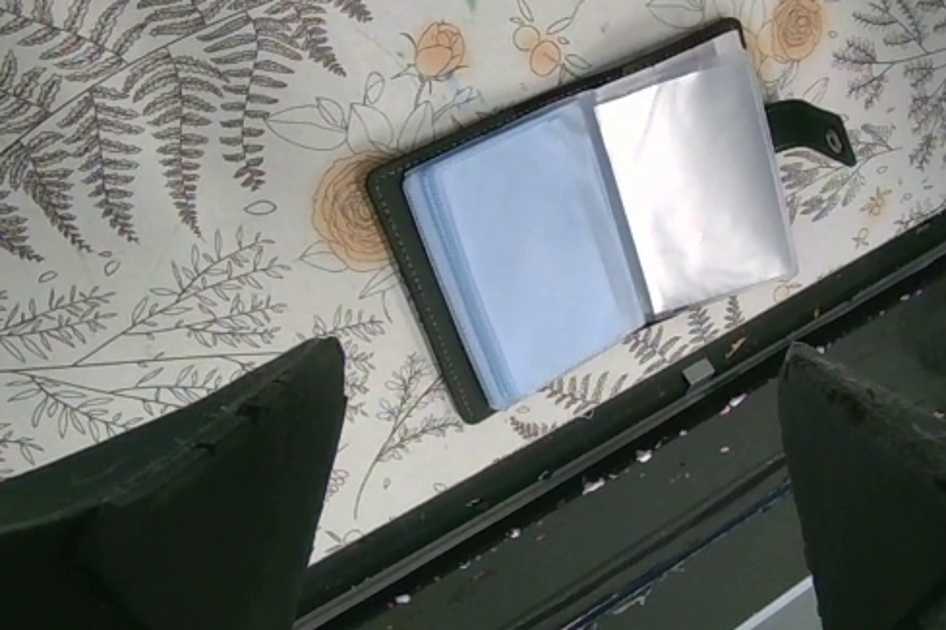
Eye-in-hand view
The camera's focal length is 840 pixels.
In this view, are the fingertips located to the left of the black card holder @ (805, 126)? (Y/N)
Y
With the black card holder @ (805, 126) as the goal, is the required motion of the wallet to the left or to the right in the image?
right
